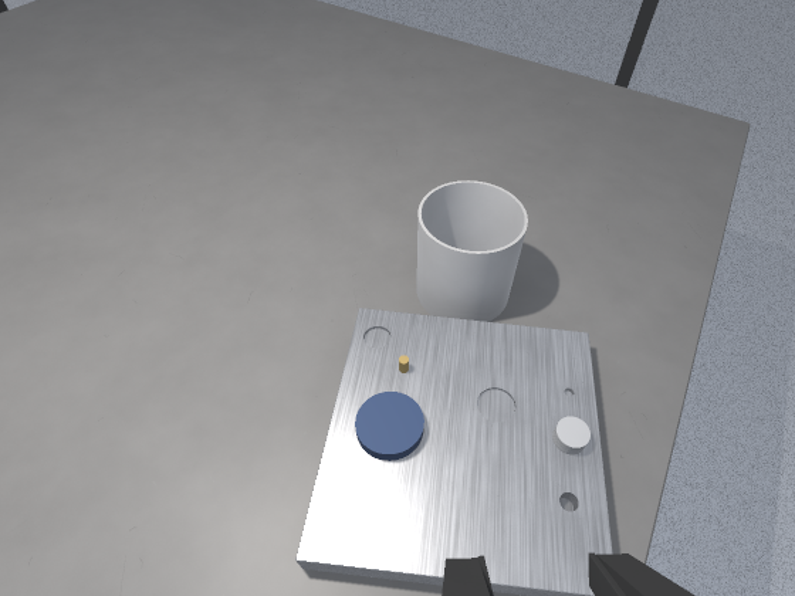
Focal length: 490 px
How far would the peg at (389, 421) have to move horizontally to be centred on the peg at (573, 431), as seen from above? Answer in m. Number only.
0.138
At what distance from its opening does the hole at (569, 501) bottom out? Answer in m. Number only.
0.013
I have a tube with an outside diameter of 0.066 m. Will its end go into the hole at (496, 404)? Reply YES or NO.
NO
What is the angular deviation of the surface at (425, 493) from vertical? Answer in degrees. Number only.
90
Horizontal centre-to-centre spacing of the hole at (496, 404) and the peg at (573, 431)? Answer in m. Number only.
0.061
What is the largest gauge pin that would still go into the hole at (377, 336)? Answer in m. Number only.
0.024
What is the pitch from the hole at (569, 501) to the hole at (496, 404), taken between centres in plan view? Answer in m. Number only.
0.089
